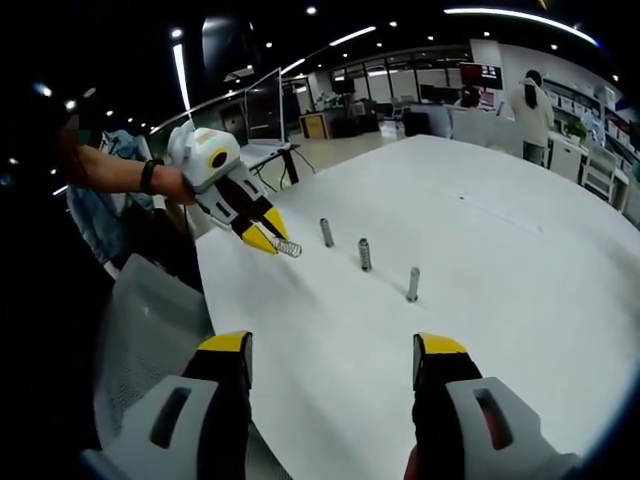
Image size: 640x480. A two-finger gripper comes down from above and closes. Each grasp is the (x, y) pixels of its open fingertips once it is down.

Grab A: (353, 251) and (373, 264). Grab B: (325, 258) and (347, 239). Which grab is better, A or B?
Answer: A

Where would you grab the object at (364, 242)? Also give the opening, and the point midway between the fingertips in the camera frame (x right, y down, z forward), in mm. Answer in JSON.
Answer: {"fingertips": [[353, 257], [376, 254]], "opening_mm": 35, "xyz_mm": [56, 18, 316]}

